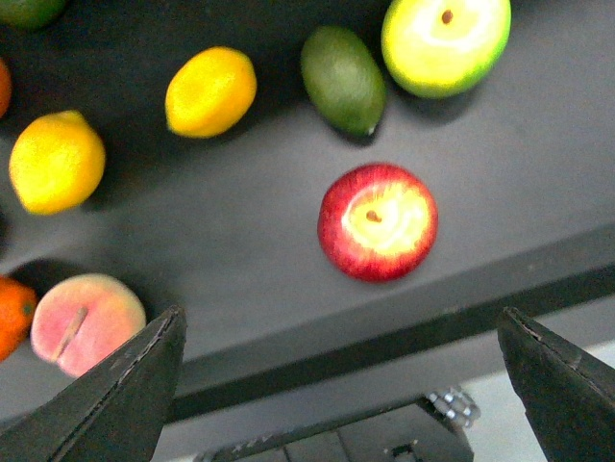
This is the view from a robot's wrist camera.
Between the dark shelf at (240, 251) and the lemon at (56, 161), the distance is 16.9 centimeters.
From the lens, the avocado at (343, 79) is about 27.3 centimeters away.
In this image, the lemon at (56, 161) is behind the red apple at (378, 221) by roughly 6.3 centimeters.
Between the green apple at (445, 43) and the dark shelf at (240, 251), the one that lies farther from the camera is the dark shelf.
Compared with the surface at (164, 318), the surface at (427, 319) is farther from the lens by 20.5 centimeters.
A straight line from the green apple at (445, 43) to the orange at (12, 308) would be 40.9 centimeters long.
Measured from the camera, the orange at (12, 308) is 33.4 centimeters away.
